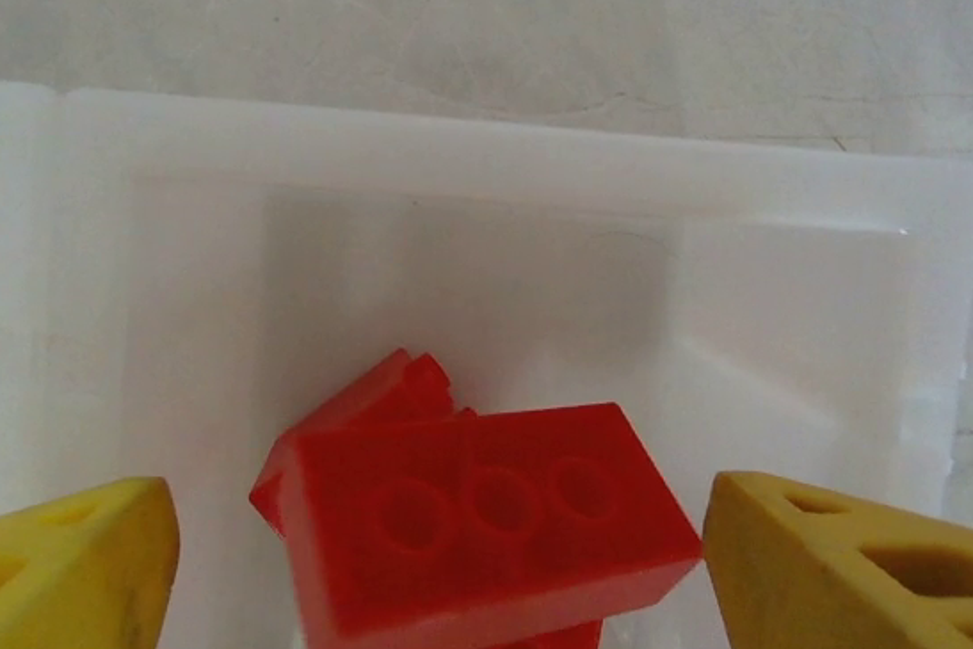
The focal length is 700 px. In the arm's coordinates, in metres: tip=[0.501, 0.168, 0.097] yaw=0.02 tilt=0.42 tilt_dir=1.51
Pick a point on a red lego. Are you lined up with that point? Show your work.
Red lego: at (402, 390)
Going straight down, the gripper lands at: (429, 412)
Gap right in the image ≈ -0.006 m
Gap up in the image ≈ 0.004 m
Image right, in the arm's axes = (cos(yaw), sin(yaw)) = (cos(0.02), sin(0.02)) = (1.000, 0.020)
Image up, in the arm's axes = (-sin(yaw), cos(yaw)) = (-0.020, 1.000)
Move = gap right · image right + gap up · image up = -0.006 · (1.000, 0.020) + 0.004 · (-0.020, 1.000) = (-0.006, 0.004) m
Goal = tip + move = (0.501, 0.168) + (-0.006, 0.004) = (0.495, 0.172) m
Length of the move = √((-0.006)² + 0.004²) = 0.007 m
Lined up (within 0.02 m)? 0.007 < 0.02, so yes
